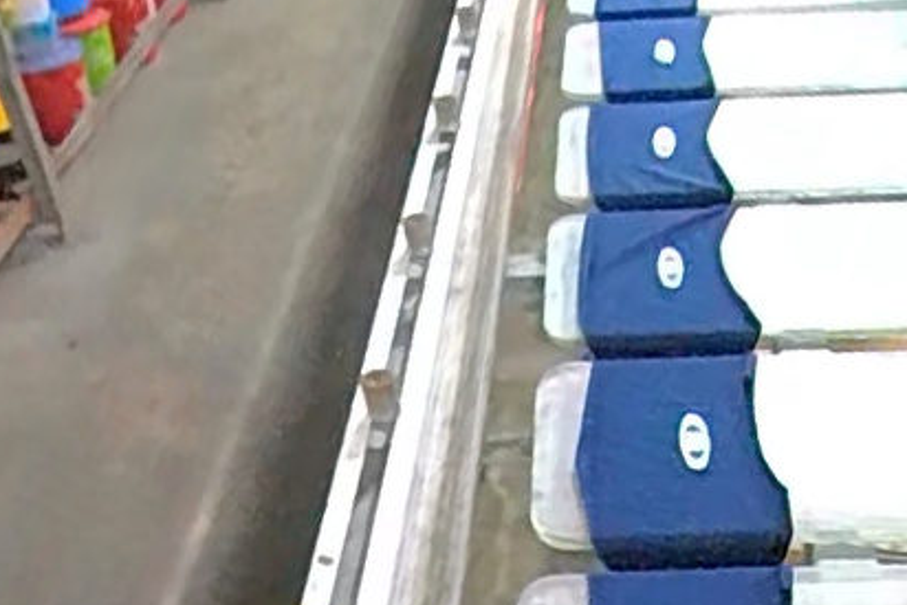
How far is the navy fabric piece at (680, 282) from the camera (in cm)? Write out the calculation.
Edges: (578, 322), (758, 322)
Real size ≈ 15.5 cm
Apparent size = 758 - 578 = 180 px
Focal length ≈ 1290 px
Distance from the camera = focal length * real size / apparent size = 1290 * 15.5 / 180 = 111.1 cm
